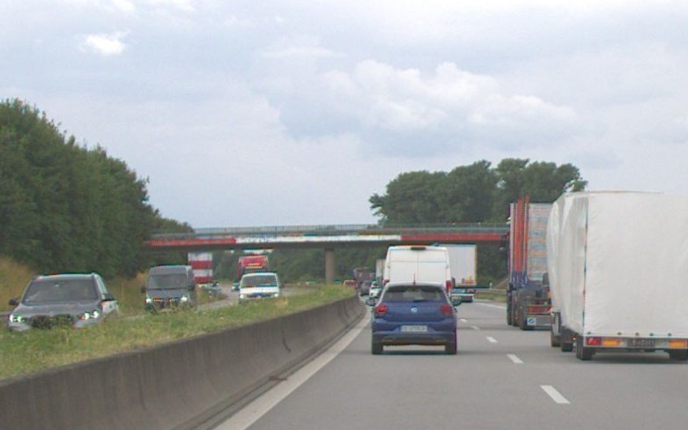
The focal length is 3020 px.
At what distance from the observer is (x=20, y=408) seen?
18386 millimetres

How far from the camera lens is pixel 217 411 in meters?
29.9

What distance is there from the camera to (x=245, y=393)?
34029 mm

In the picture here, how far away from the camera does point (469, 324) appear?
58107mm

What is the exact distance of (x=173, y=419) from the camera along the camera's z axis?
26.2 meters

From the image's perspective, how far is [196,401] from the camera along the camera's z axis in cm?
2880

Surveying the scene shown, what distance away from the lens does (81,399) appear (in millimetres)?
21180

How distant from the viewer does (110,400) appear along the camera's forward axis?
22755 millimetres
